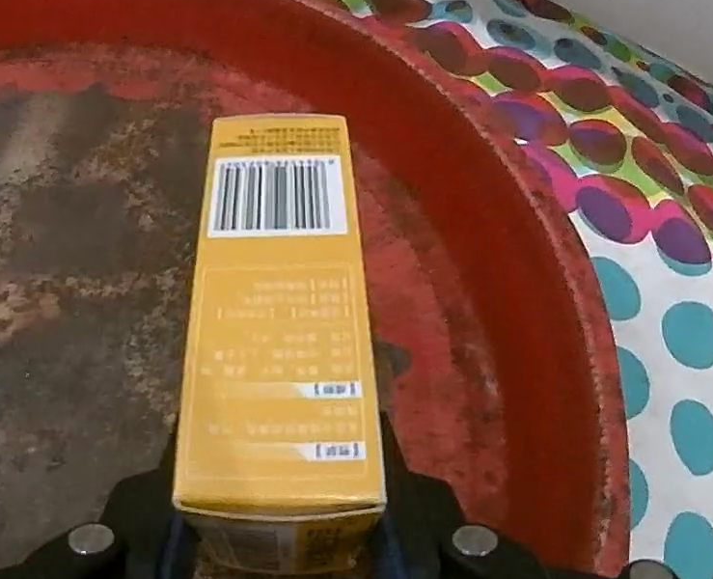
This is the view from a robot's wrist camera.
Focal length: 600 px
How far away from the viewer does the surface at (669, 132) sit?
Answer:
244 mm
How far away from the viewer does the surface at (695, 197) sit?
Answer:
222 mm
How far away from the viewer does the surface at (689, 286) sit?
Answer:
191 mm
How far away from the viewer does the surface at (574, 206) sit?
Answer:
202 mm
